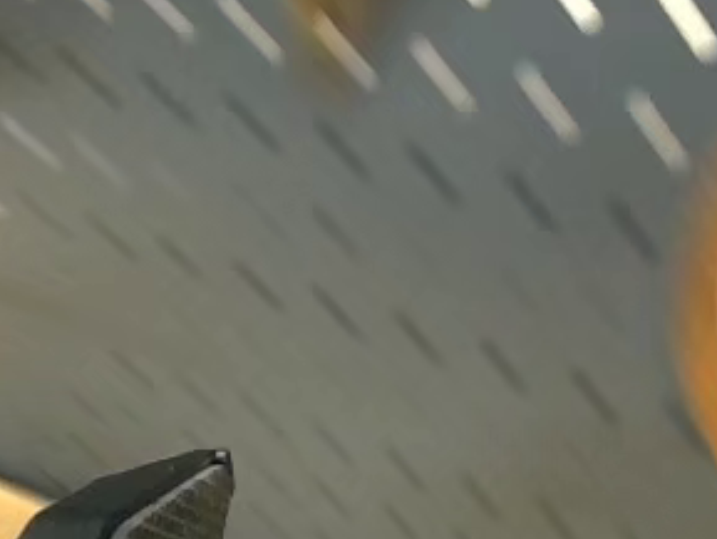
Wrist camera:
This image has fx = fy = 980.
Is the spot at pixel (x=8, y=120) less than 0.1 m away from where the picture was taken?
no
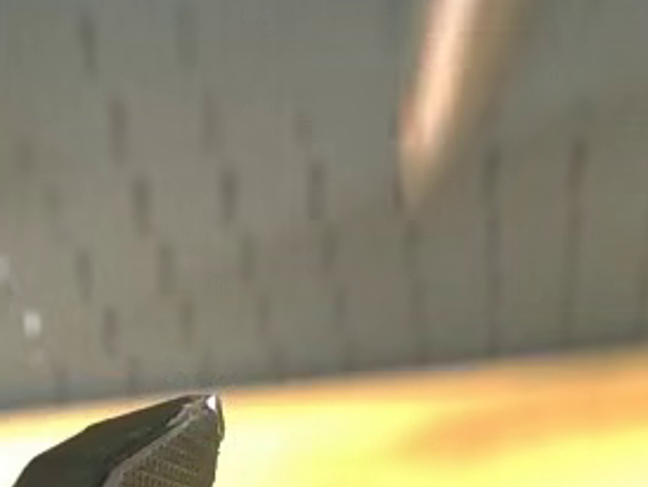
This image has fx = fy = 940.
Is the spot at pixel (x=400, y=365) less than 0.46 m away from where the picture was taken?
yes
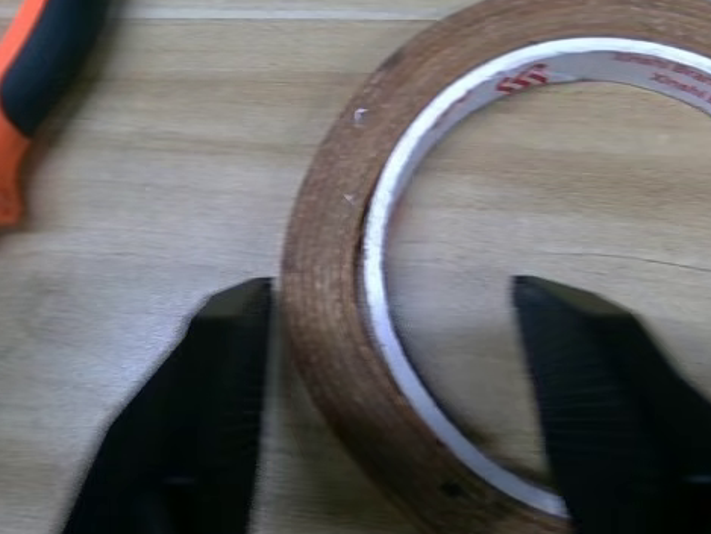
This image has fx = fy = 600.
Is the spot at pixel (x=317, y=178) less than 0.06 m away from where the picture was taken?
no
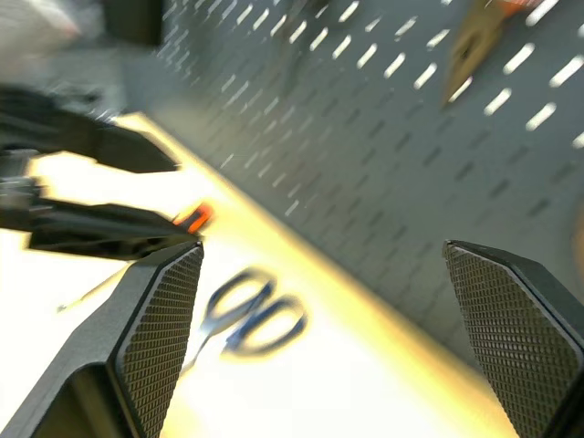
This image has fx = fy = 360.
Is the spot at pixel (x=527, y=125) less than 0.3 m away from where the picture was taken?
yes
